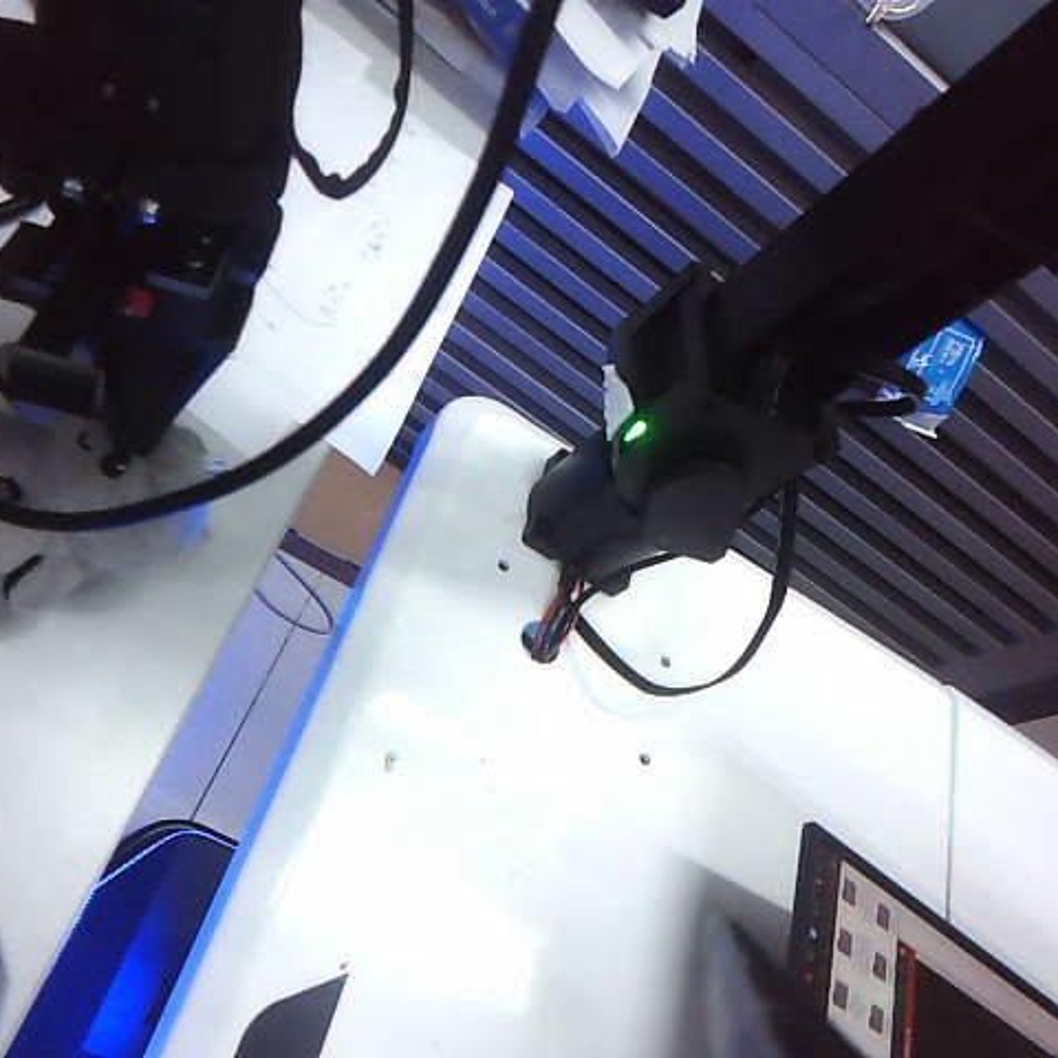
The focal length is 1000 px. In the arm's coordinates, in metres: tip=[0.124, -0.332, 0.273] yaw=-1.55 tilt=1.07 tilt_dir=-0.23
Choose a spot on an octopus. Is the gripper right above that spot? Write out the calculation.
Octopus: at (73, 543)
Where the gripper would land: (40, 1032)
Gap right in the image: about -0.024 m (as if seen from straight overhead; perspective puts the point's pixel right of the landing spot)
Gap up in the image: about 0.137 m
Image right, in the arm's axes = (cos(yaw), sin(yaw)) = (cos(-1.55), sin(-1.55)) = (0.021, -1.000)
Image up, in the arm's axes = (-sin(yaw), cos(yaw)) = (1.000, 0.021)
Move = gap right * image right + gap up * image up = -0.024 * (0.021, -1.000) + 0.137 * (1.000, 0.021) = (0.136, 0.027) m
Goal = tip + move = (0.124, -0.332) + (0.136, 0.027) = (0.260, -0.305) m
Distance to move = sqrt(0.136^2 + 0.027^2) = 0.139 m
Lined up (within 0.02 m)? 0.139 >= 0.02, so no
